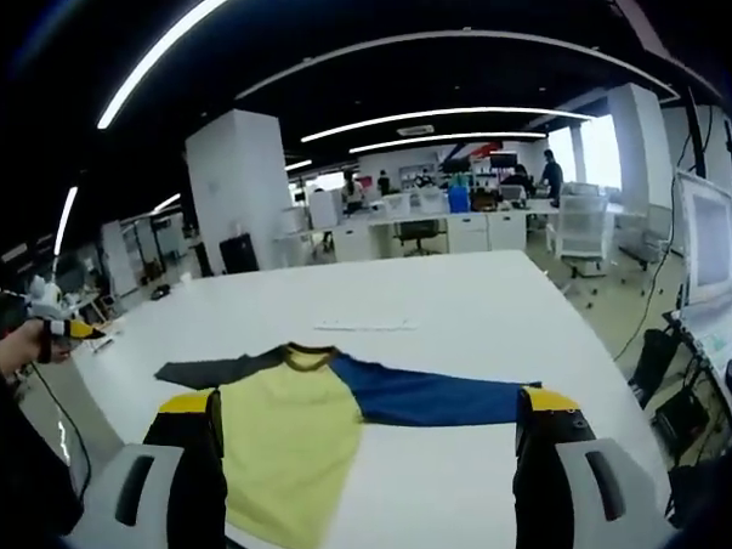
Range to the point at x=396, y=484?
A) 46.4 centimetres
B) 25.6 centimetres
B) 25.6 centimetres
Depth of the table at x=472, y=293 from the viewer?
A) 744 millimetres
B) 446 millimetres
A) 744 millimetres
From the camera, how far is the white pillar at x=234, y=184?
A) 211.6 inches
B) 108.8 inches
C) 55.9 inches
B) 108.8 inches
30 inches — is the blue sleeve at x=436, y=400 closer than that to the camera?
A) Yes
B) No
A) Yes
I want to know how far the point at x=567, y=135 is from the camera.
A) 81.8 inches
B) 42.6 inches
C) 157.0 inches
C) 157.0 inches
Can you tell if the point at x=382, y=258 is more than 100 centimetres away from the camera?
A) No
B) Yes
B) Yes
